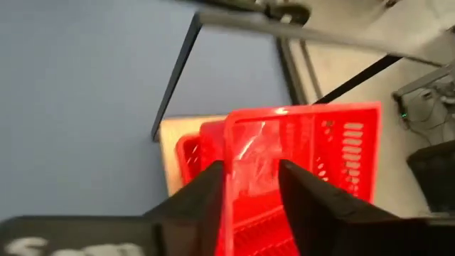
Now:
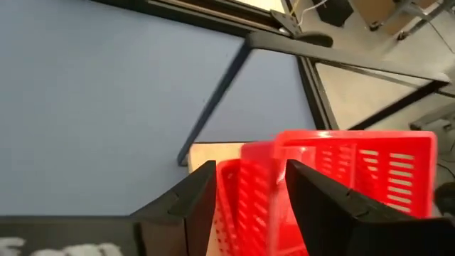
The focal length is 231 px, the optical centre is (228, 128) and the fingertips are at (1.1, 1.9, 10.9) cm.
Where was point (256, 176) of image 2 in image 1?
[213, 154]
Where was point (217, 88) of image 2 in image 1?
[176, 64]
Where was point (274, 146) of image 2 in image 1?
[226, 126]
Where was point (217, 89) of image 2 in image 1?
[176, 66]
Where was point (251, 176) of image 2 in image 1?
[209, 153]
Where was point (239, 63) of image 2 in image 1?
[191, 39]
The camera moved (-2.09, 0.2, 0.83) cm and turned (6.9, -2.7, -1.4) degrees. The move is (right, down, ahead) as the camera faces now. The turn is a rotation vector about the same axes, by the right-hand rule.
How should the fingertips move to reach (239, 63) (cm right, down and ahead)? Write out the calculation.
Match in image 1: (191, 39)
Lens distortion: small
Without the rotation = (191, 39) rotated by (-6.9, 2.7, 1.4) degrees = (205, 69)
Disparity in x = 205 - 239 = -34 px
Pixels from centre = 205 - 228 = -23 px
Depth = (focal length * move right - pixels from centre * move ahead) / disparity = (231 * (-2.09) - (-23) * 0.83) / (-34) = (-482.79 - (-19.09)) / (-34) = -463.7 / (-34) = 13.6 cm
Right of the camera = (x - centre x) * depth / focal length = (239 - 228) * 13.6 / 231 = 0.6 cm
Down from the camera = (y - centre y) * depth / focal length = (63 - 128) * 13.6 / 231 = -3.8 cm
Offset = (right, down, depth) - fingertips = (0.6, -3.8, 13.6) - (1.1, 1.9, 10.9) = (-0.5, -5.7, 2.7) cm
Between the fingers? no
